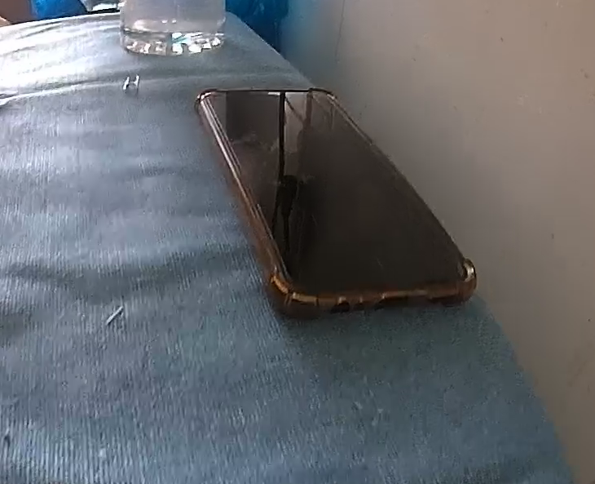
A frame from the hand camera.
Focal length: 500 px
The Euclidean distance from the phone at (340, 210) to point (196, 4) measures 22.9 cm.
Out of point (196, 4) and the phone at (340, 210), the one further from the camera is point (196, 4).
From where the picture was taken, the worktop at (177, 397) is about 12.6 cm away.
